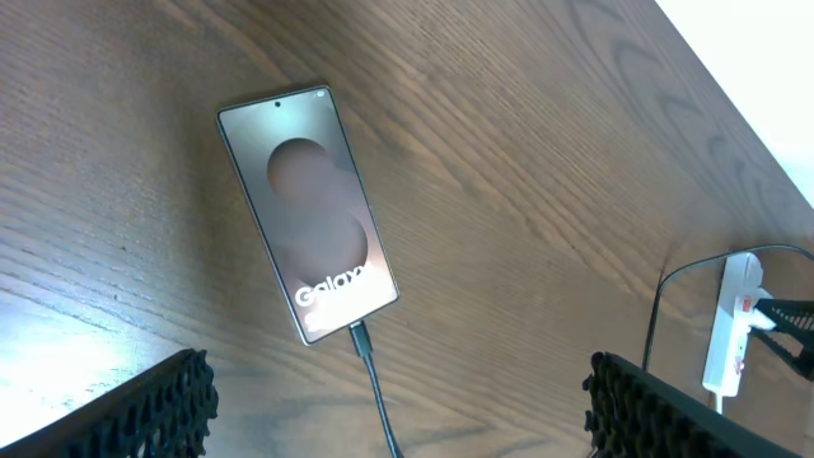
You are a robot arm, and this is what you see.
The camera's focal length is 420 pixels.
Q: Find the true width of the phone.
A: 2.9 inches.
Q: How much does the phone measure along its longest side?
A: 6.3 inches.
